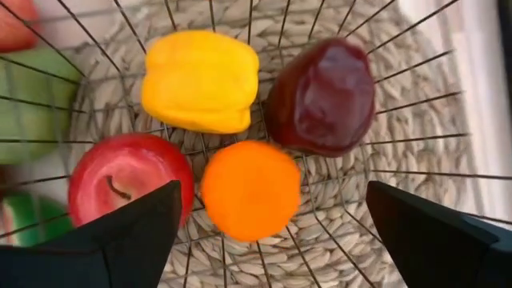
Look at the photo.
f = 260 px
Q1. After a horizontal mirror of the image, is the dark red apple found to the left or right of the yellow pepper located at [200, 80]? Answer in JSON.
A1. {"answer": "left"}

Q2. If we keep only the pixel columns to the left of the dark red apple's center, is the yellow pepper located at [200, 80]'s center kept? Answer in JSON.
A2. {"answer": "yes"}

